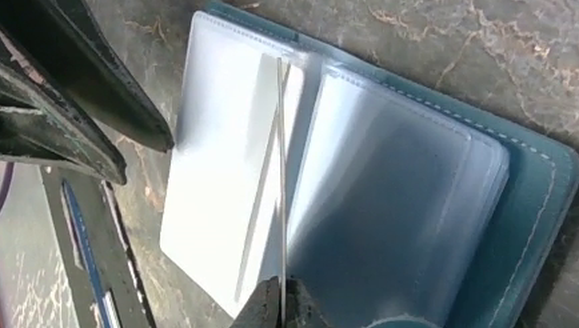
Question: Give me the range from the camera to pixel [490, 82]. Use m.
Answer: Approx. 0.129m.

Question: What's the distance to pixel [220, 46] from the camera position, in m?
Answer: Approx. 0.194m.

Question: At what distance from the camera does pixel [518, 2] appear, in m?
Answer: Approx. 0.124m.

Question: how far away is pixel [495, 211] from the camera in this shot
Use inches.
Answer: Approx. 4.7in.

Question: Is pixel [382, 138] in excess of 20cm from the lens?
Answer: No.

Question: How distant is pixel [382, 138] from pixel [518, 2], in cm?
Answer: Approx. 4.1cm.

